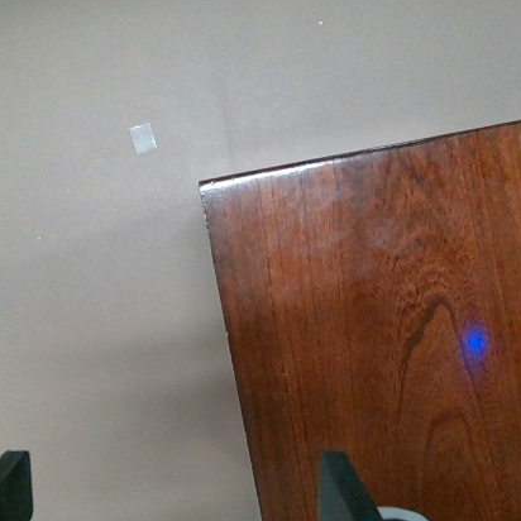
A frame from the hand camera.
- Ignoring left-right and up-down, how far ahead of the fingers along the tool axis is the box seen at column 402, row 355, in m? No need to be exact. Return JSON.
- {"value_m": 0.20}
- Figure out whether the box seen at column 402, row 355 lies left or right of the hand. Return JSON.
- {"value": "right"}
